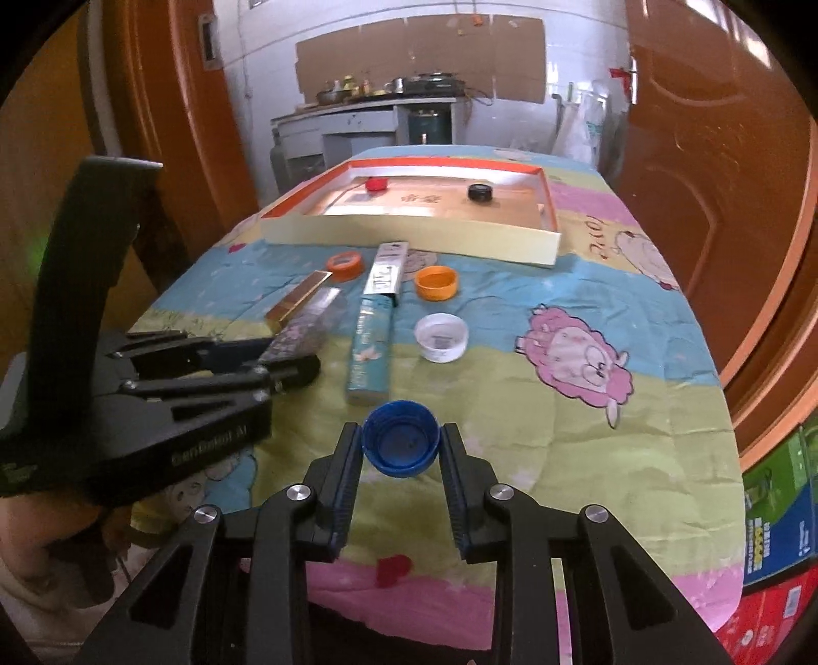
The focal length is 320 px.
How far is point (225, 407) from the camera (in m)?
0.095
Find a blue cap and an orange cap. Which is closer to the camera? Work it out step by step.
Blue cap: at (402, 433), depth ≈ 12.2 cm
Orange cap: at (435, 282), depth ≈ 22.4 cm
Depths: 12.2 < 22.4
Closer to the camera: blue cap
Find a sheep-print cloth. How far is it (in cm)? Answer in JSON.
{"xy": [583, 384], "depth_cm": 16.0}
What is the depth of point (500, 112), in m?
1.546
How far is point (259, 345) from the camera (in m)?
0.178
